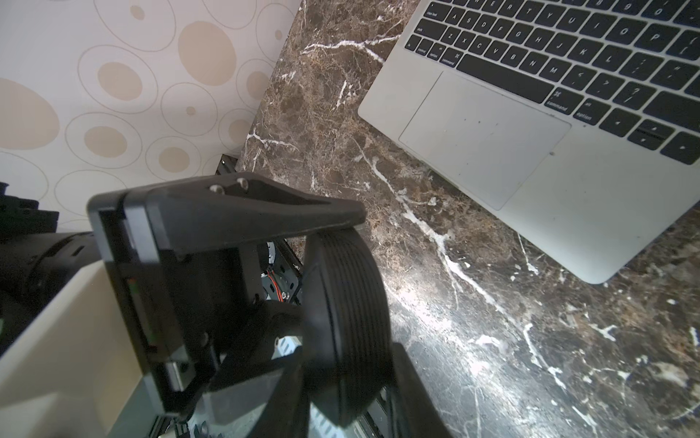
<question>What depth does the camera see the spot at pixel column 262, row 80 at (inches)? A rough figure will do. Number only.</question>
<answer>23</answer>
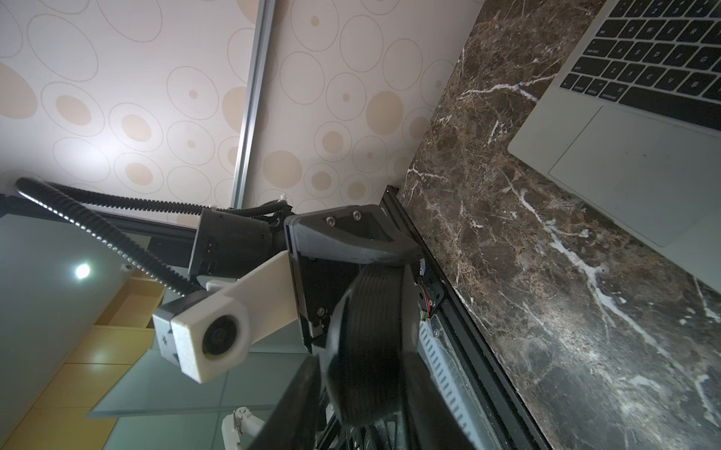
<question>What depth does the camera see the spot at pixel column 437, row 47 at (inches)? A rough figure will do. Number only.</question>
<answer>24</answer>
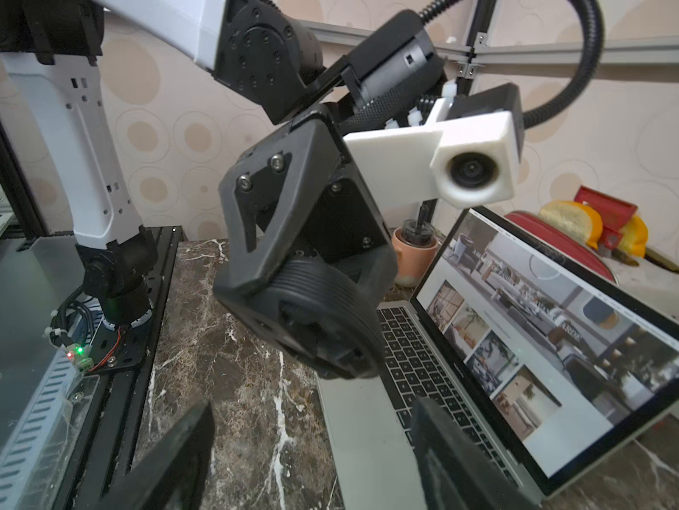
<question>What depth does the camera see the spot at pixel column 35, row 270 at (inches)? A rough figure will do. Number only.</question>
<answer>19</answer>
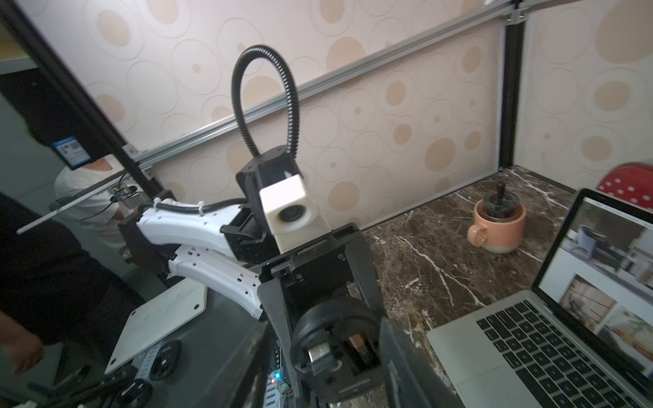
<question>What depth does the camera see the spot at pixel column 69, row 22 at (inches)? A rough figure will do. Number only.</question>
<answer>18</answer>
